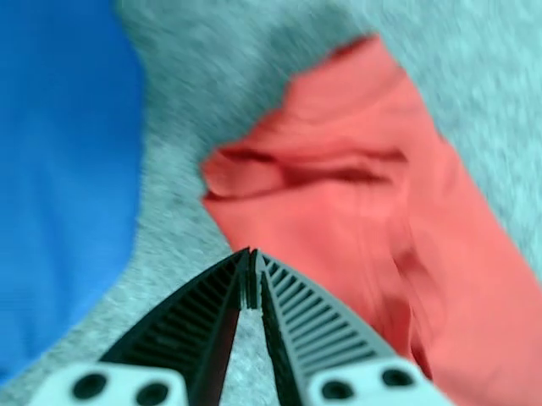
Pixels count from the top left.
Is it more than 6cm from the camera to the blue shirt located at x=59, y=160? yes
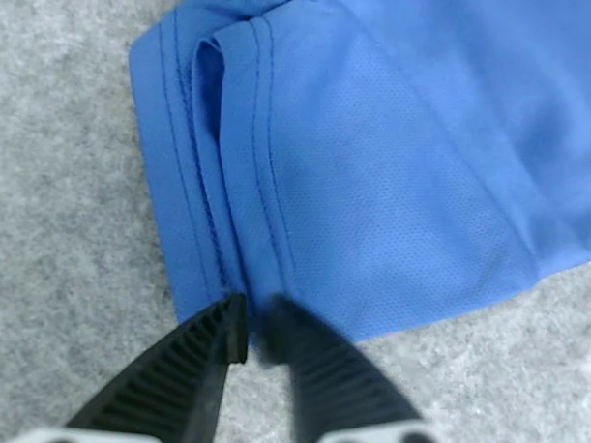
Is it more than 25cm from the camera to the doubled hem located at x=246, y=214? no
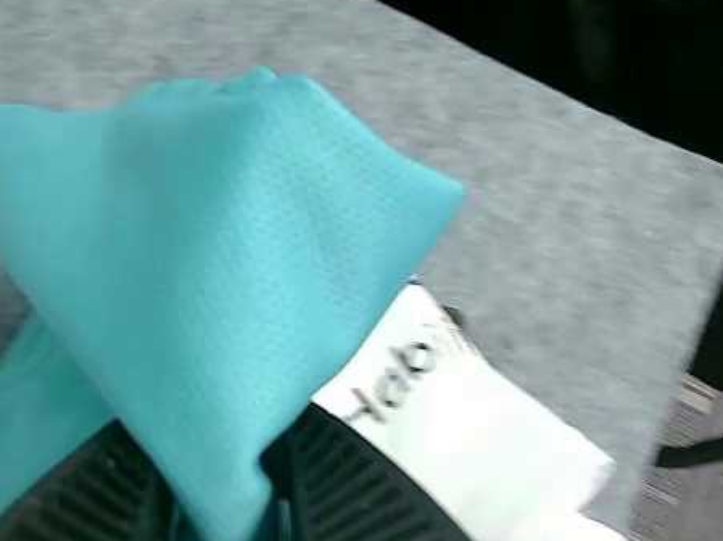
Is it more than 70cm from the camera to the point at x=619, y=161? no
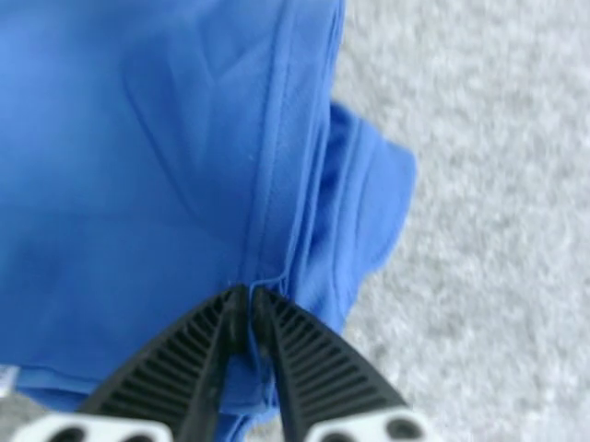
Is it more than 3.9cm from the camera to the point at x=323, y=401? yes
